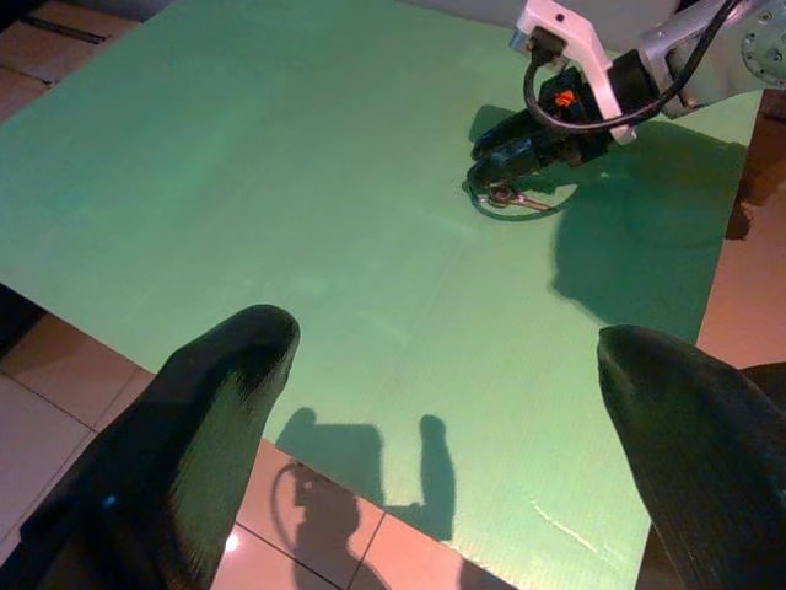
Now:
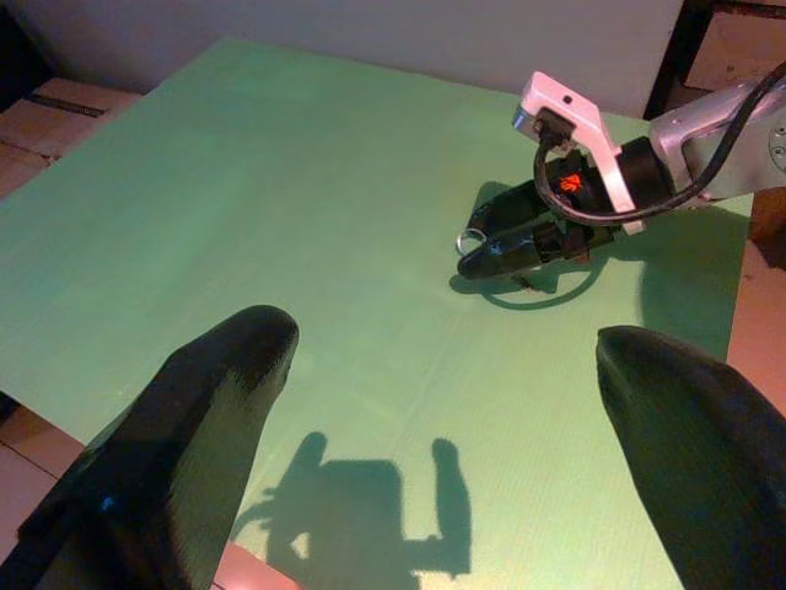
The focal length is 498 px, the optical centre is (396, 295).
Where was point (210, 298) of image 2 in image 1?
[220, 231]
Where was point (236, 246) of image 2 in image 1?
[247, 179]
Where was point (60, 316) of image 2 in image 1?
[64, 244]
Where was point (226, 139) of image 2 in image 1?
[237, 68]
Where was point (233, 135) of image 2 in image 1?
[245, 64]
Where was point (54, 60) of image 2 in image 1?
out of view
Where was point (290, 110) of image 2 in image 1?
[305, 39]
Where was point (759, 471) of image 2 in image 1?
on the gripper
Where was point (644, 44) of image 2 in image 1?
out of view
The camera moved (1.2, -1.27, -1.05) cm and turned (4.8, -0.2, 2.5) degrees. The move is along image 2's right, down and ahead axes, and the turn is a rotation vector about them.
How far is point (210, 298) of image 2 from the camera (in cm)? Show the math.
In image 1: (220, 231)
Lens distortion: small
Corrected for the turn = (220, 231) rotated by (-4.8, 0.2, -2.5) degrees = (221, 281)
Parallax in y = 281 - 298 = -17 px
Pixels from centre = 281 - 295 = -14 px
Depth = (focal length * move down - pixels from centre * move ahead) / parallax = (498 * (-1.27) - (-14) * (-1.05)) / (-17) = (-632.46 - 14.7) / (-17) = -647.16 / (-17) = 38.1 cm
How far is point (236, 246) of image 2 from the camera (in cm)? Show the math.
In image 1: (247, 179)
Lens distortion: small
Corrected for the turn = (247, 179) rotated by (-4.8, 0.2, -2.5) degrees = (247, 229)
Parallax in y = 229 - 246 = -17 px
Pixels from centre = 229 - 295 = -66 px
Depth = (focal length * move down - pixels from centre * move ahead) / parallax = (498 * (-1.27) - (-66) * (-1.05)) / (-17) = (-632.46 - 69.3) / (-17) = -701.76 / (-17) = 41.3 cm
